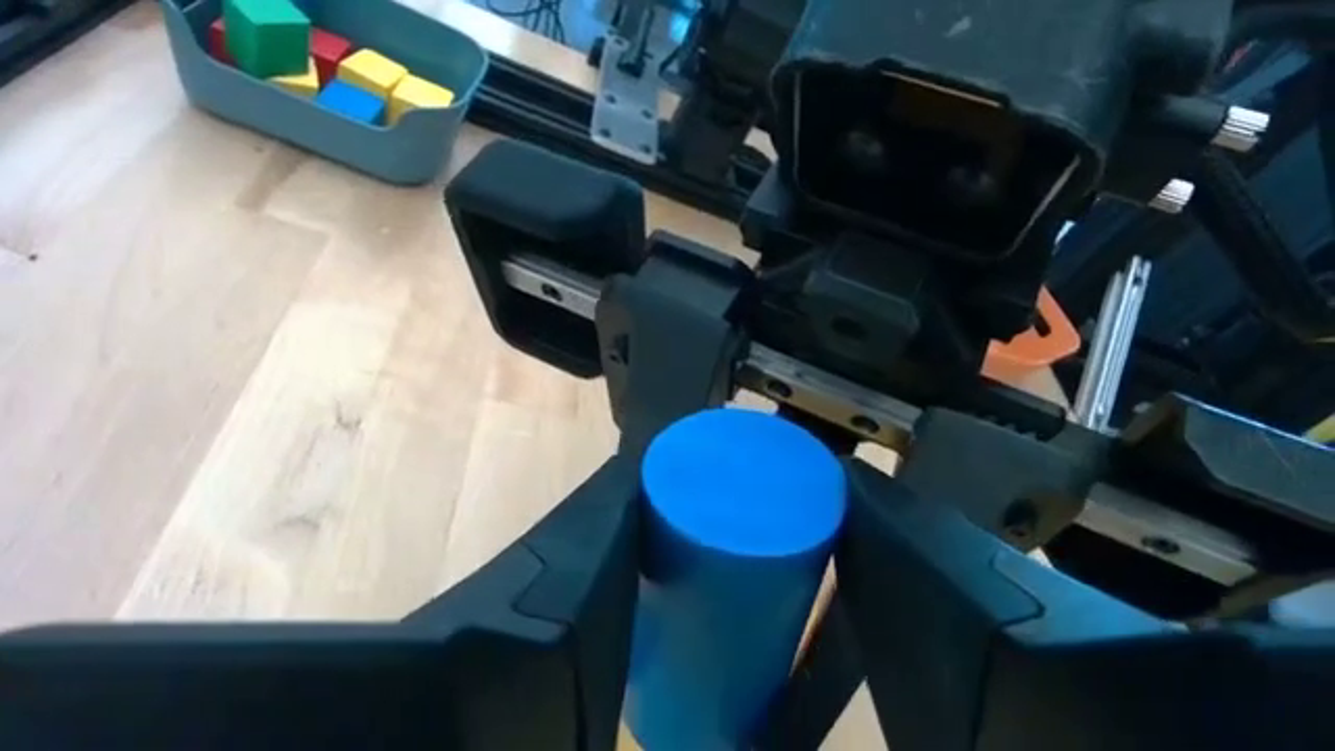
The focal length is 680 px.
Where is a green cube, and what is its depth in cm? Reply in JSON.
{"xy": [257, 40], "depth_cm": 34.0}
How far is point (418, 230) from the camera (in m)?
0.377
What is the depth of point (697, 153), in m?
0.491
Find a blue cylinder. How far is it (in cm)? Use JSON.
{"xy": [739, 472], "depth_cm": 9.9}
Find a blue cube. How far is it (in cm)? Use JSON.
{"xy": [341, 97], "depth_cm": 37.0}
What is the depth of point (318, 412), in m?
0.284
